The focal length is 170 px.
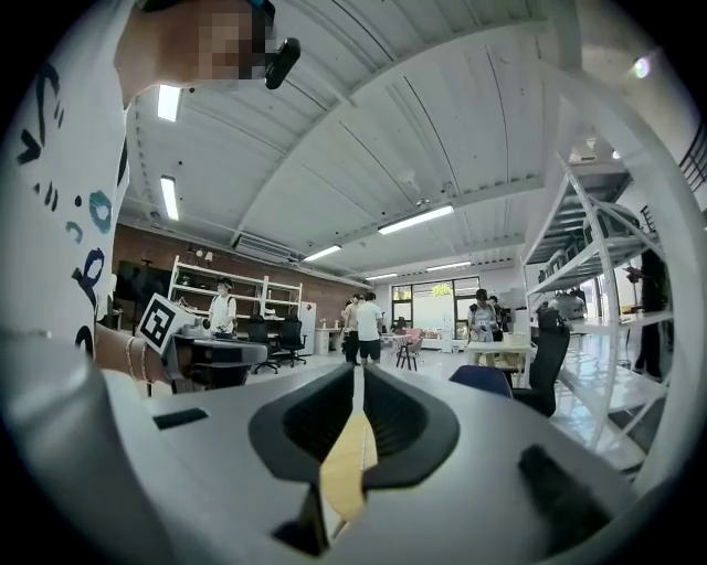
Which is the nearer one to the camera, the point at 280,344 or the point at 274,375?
the point at 274,375

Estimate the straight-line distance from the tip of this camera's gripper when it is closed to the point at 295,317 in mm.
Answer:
4399

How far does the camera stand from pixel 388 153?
167.1 centimetres

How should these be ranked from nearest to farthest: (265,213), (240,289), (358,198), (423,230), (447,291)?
(358,198)
(265,213)
(423,230)
(240,289)
(447,291)

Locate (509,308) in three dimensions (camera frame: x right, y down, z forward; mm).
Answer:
(4534, 808, 3911)

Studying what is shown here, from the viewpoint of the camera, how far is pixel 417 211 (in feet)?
8.844

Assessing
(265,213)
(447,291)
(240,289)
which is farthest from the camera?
(447,291)

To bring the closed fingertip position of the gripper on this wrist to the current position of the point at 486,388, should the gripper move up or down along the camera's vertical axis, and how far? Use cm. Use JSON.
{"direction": "down", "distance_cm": 60.7}

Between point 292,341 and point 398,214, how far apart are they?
12.179 feet

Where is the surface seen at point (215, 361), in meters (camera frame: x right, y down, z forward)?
(-0.184, 0.104, 0.166)

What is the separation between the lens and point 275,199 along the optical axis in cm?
245.1

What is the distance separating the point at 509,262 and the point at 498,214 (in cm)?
276.1

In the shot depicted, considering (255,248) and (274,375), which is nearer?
(274,375)

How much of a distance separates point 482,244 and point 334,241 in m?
3.660

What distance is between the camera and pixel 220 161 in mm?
1534

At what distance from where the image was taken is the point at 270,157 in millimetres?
1643

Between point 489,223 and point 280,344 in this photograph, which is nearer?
point 489,223

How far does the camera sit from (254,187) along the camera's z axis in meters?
2.110

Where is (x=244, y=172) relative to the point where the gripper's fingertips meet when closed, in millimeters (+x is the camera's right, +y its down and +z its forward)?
(-1556, -1564, 1706)

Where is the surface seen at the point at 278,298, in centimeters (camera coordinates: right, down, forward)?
(-230.3, 50.6, 462.5)

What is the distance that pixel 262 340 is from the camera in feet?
10.617

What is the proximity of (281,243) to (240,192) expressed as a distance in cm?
197.9

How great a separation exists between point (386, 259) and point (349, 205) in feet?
8.792

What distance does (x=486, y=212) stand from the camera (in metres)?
2.470

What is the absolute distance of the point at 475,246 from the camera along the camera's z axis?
360.4cm

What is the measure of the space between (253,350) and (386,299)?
5726 mm

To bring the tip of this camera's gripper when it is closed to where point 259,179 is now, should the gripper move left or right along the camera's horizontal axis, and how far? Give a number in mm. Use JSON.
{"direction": "left", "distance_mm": 1405}
